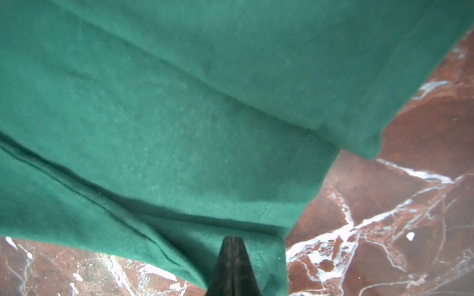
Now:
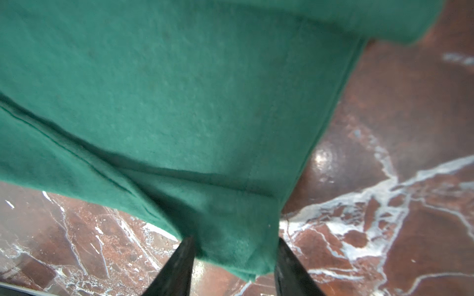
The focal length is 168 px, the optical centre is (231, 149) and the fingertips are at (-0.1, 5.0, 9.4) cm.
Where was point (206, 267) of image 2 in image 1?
out of view
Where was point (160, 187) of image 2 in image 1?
[181, 231]
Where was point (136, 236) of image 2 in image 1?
[127, 280]
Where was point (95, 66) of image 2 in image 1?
[138, 127]
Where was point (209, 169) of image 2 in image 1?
[226, 216]
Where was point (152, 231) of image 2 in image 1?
[149, 273]
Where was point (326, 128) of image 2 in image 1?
[318, 193]
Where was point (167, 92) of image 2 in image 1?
[204, 156]
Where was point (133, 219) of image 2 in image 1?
[130, 261]
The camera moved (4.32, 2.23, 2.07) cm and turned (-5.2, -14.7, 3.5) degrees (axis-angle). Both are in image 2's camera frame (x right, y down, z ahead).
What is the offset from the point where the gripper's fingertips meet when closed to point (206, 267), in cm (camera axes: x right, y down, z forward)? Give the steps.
Same point in image 1: out of view, so can't triangulate
Depth ~ 14.7 cm
Right of the camera ~ -2.2 cm
Down from the camera ~ 9.8 cm
From the fingertips = (right, down, depth) - fingertips = (-2.2, 9.8, 14.7) - (-0.1, 5.0, 9.4) = (-2.1, 4.8, 5.3) cm
Between the fingers? no
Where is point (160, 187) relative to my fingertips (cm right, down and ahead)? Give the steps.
Same point in image 1: (181, 231)
Lens distortion: small
Without the rotation = (181, 231) rotated by (5.2, 14.7, -3.5) degrees = (231, 212)
Shift in x = 231 - 160 = 71 px
Pixels from centre = 231 - 231 = 0 px
Depth = (focal length * move right - pixels from centre * move ahead) / shift = (168 * 4.32 - 0 * 2.07) / 71 = (725.76 - 0) / 71 = 725.76 / 71 = 10.2 cm
Right of the camera = (x - centre x) * depth / focal length = (160 - 231) * 10.2 / 168 = -4.3 cm
Down from the camera = (y - centre y) * depth / focal length = (187 - 149) * 10.2 / 168 = 2.3 cm
From the fingertips = (right, down, depth) - fingertips = (-4.3, 2.3, 10.2) - (-0.1, 5.0, 9.4) = (-4.2, -2.7, 0.8) cm
Between the fingers? no
